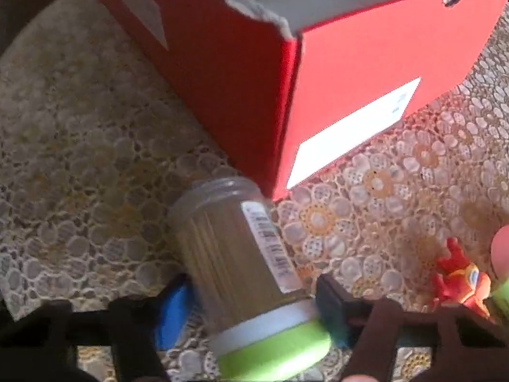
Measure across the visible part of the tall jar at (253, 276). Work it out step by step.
Real size ≈ 3.6 cm
Endpoints: (197, 300), (291, 261)
Apparent size = √((291 - 197)² + (300 - 261)²) = 102 px
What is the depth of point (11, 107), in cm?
21.8
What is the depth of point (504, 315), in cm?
15.9
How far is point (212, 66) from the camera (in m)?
0.151
